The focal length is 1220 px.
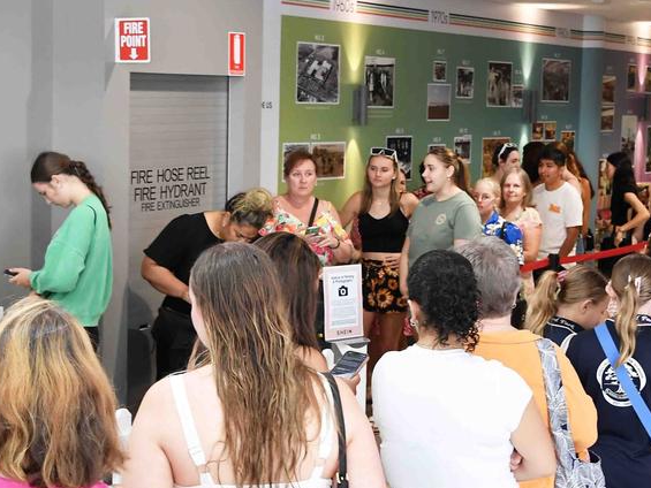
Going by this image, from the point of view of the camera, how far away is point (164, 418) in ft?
7.57

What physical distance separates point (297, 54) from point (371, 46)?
1037mm

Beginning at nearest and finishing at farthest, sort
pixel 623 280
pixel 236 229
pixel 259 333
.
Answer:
pixel 259 333
pixel 623 280
pixel 236 229

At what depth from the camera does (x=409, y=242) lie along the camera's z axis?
6255mm

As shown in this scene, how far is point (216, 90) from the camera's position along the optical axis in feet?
21.2

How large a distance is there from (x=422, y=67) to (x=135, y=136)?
4.18m

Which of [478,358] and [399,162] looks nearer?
[478,358]

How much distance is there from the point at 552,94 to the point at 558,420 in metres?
9.28

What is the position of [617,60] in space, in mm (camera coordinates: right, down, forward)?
(3167, -1996, 13152)

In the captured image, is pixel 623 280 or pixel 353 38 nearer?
pixel 623 280

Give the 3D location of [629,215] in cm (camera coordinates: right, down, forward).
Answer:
(244, -23, 978)

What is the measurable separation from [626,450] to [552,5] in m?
7.87

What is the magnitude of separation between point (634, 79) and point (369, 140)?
18.6 feet

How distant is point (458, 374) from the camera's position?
2681 mm

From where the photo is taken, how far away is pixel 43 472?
6.61ft

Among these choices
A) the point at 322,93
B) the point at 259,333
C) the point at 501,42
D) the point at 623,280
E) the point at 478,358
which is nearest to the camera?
the point at 259,333

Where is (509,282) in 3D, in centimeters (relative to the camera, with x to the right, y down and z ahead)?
(45, 9, 296)

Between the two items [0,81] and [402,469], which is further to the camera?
[0,81]

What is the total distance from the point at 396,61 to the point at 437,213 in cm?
338

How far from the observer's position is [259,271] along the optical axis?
232 cm

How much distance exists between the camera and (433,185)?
6.22m

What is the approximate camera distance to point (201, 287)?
232 cm

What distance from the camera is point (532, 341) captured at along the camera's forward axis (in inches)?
117
